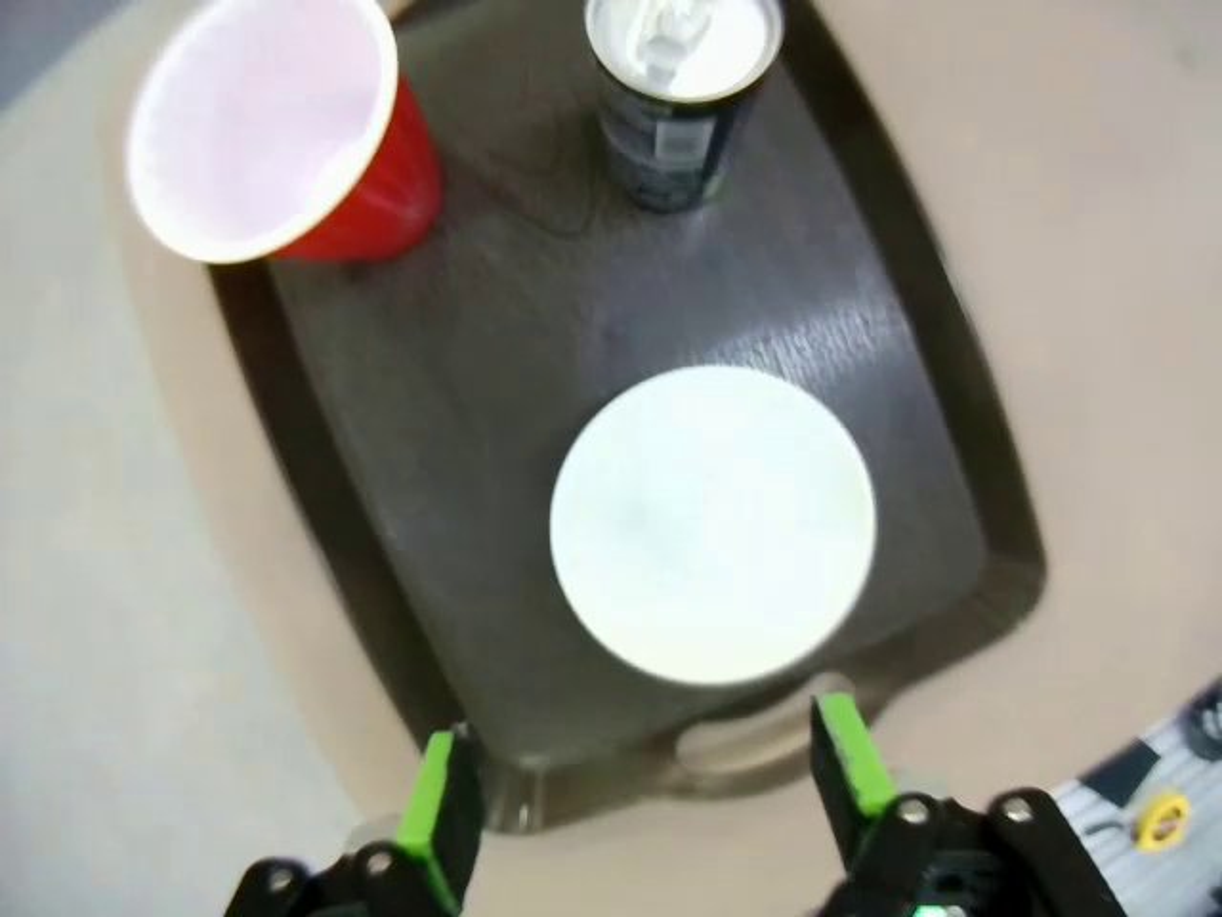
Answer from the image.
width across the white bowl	11.4 centimetres
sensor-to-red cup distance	21.0 centimetres
